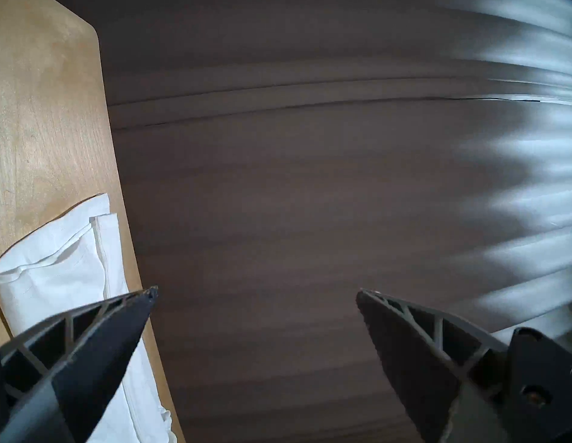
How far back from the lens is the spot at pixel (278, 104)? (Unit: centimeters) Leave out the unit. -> 94.0
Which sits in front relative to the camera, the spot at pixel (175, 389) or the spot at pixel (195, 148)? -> spot at pixel (195, 148)
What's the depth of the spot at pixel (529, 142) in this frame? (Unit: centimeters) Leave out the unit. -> 112.1
